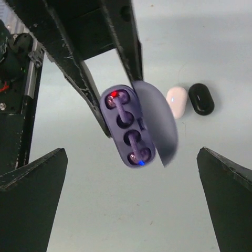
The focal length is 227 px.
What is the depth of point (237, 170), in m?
0.103
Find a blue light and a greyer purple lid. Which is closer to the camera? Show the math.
Blue light: pixel (141, 162), depth ≈ 16.8 cm
Greyer purple lid: pixel (160, 126), depth ≈ 14.7 cm
Depths: 14.7 < 16.8
Closer to the camera: greyer purple lid
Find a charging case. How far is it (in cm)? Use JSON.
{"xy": [128, 131], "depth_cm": 16.3}
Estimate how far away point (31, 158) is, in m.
0.450
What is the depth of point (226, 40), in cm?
48.5
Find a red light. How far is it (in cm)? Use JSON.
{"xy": [114, 94], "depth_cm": 15.8}
